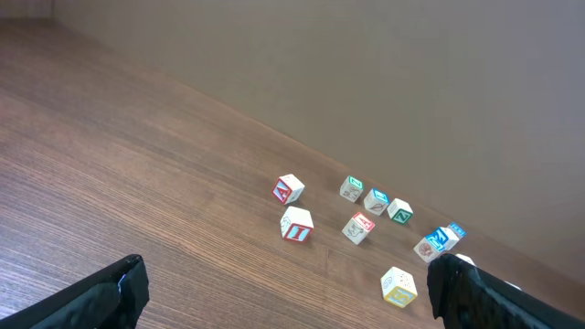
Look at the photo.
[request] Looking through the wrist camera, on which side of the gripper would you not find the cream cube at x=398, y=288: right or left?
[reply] left
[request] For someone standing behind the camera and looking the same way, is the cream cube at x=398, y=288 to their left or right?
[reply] right
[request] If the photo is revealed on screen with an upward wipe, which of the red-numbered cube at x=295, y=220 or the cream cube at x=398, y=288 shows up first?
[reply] the cream cube
